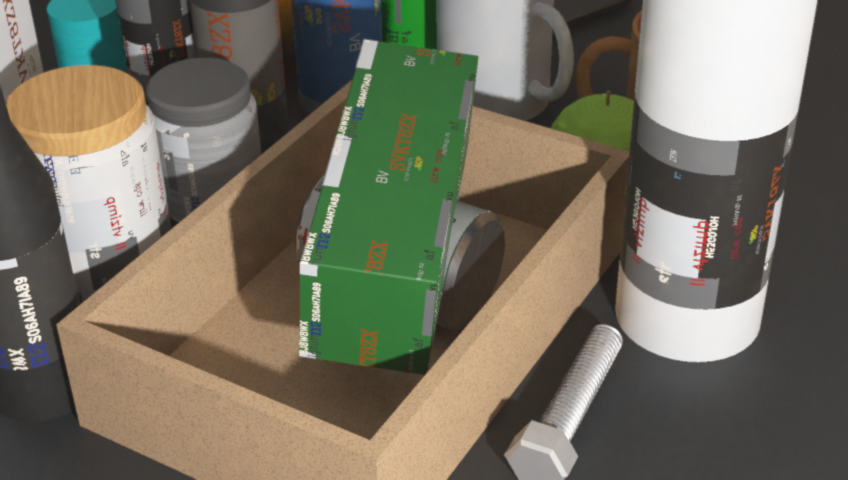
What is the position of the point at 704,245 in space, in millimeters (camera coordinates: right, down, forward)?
(155, 3, 757)

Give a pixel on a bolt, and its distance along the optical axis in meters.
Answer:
[564, 412], 0.741 meters

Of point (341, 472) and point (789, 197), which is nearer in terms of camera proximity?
point (341, 472)

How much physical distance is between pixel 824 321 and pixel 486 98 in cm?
30.2

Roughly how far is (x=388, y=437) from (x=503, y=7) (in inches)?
15.84

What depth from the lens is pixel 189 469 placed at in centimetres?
73.9

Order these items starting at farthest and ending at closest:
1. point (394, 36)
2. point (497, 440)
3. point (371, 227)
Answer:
point (394, 36)
point (497, 440)
point (371, 227)

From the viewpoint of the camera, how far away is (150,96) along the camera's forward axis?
34.49 inches

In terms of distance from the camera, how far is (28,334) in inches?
29.12

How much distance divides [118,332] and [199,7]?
0.266 m

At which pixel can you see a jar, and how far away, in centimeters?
[202, 129], 87.2 centimeters

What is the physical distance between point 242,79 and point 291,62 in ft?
0.697

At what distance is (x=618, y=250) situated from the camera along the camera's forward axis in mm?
890

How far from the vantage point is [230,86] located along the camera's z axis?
0.882m

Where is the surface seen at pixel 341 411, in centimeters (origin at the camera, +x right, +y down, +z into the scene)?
(-4.7, 9.7, 77.6)

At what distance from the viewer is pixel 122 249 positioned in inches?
31.24

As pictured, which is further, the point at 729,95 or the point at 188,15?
the point at 188,15

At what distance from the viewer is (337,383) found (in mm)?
794

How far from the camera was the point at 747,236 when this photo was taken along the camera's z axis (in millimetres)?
758
